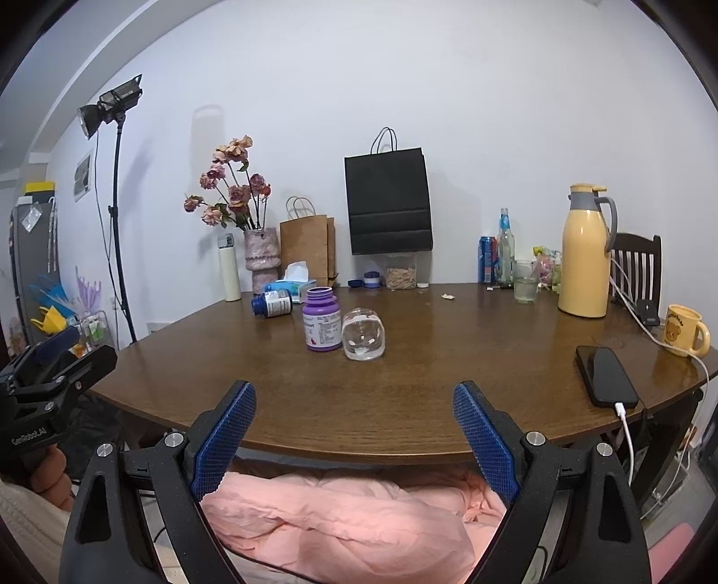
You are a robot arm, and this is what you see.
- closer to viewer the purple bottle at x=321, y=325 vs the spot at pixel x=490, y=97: the purple bottle at x=321, y=325
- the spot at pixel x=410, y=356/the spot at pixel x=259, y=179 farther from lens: the spot at pixel x=259, y=179
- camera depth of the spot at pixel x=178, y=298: 118 cm
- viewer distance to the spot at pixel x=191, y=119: 92 cm
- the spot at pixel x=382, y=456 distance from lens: 22 cm
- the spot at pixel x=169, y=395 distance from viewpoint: 32 cm
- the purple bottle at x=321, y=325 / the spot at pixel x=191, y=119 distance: 126 cm
